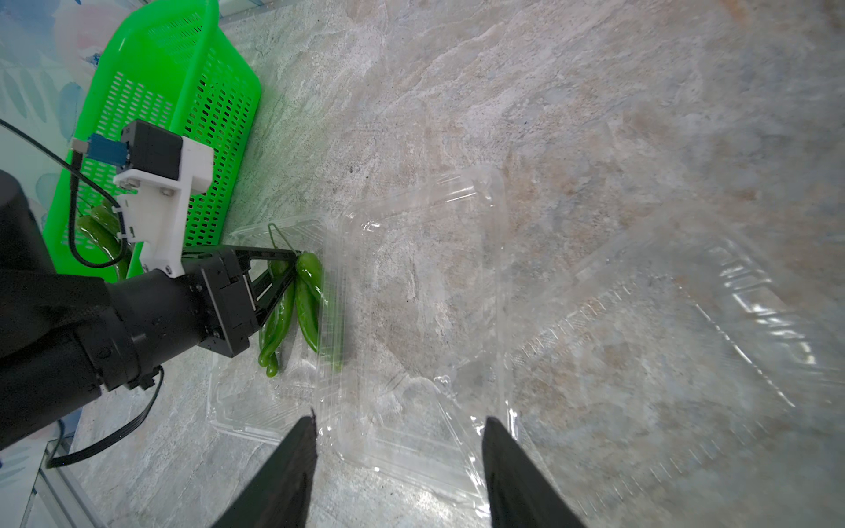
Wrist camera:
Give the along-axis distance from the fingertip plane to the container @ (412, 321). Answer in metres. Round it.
0.15 m
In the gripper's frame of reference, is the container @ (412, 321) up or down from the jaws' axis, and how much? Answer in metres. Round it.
Down 0.07 m
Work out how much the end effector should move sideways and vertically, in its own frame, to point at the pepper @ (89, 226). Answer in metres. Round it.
Left 0.37 m, down 0.03 m
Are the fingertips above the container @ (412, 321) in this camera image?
No
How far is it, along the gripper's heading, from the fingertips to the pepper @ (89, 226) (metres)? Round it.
0.26 m
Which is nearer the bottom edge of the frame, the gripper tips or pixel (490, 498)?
Pixel (490, 498)
